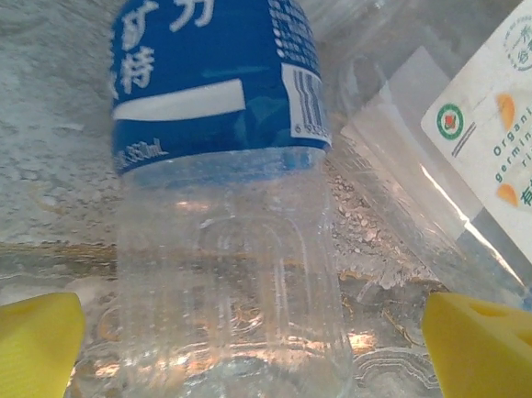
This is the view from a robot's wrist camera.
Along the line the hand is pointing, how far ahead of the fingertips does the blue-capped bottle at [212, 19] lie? 2.4 centimeters more.
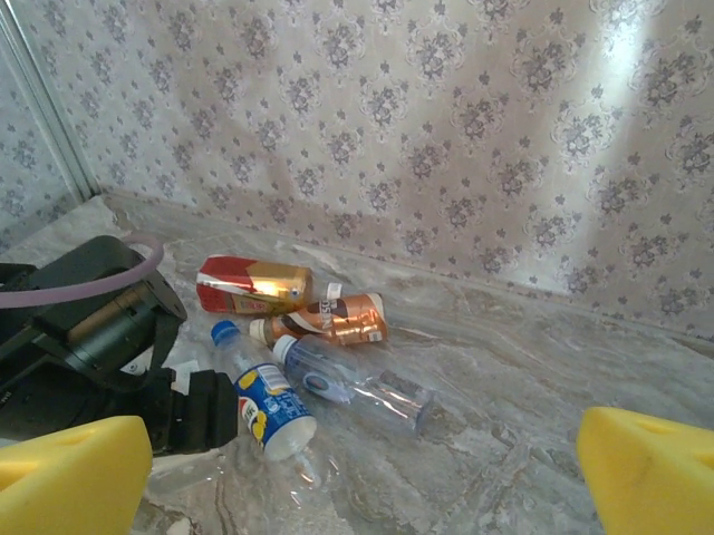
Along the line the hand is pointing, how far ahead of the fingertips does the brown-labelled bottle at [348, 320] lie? 35.7 centimeters more.
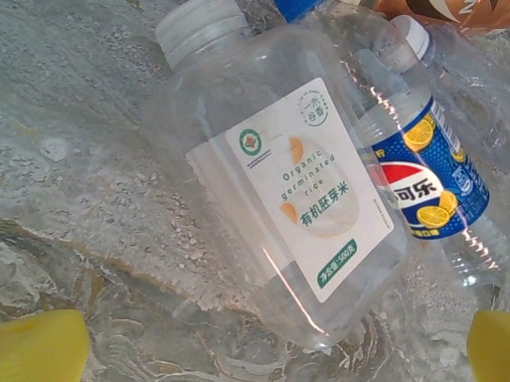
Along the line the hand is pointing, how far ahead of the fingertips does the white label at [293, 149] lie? 9.6 centimeters more.
